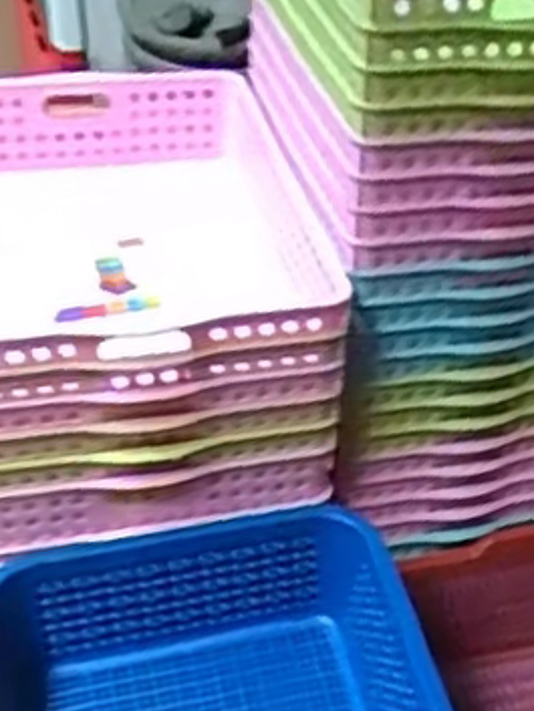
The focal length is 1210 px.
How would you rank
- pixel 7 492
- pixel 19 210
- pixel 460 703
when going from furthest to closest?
pixel 19 210 > pixel 460 703 > pixel 7 492

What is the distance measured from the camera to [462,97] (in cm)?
73.0

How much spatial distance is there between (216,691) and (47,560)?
14.3cm

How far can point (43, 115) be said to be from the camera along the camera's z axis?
3.160ft

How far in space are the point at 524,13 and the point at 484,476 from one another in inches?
13.95

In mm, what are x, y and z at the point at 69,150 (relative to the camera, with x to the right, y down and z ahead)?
(-157, -164, 1000)

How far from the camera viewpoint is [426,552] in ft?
3.03

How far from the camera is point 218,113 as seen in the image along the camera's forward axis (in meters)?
1.01

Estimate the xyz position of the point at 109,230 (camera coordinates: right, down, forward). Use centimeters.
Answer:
(-13.3, -10.6, 105.9)

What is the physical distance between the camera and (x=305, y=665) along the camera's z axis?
0.81 metres

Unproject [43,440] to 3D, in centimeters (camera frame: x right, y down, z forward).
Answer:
(-13.6, 5.2, 75.6)

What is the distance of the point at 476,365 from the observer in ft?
2.75

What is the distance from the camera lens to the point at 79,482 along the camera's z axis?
2.566 feet

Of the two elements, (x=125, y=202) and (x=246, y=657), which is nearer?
(x=246, y=657)

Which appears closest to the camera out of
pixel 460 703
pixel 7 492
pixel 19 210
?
pixel 7 492

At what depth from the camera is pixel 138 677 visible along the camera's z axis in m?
0.81

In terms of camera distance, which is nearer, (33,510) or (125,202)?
(33,510)

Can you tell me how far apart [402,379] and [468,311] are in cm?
6.6

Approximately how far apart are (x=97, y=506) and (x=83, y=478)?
31mm

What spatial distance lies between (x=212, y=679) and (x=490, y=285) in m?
0.32

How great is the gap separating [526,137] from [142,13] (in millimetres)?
1083

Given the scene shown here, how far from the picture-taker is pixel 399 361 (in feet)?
2.71

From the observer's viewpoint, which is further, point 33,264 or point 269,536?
point 33,264
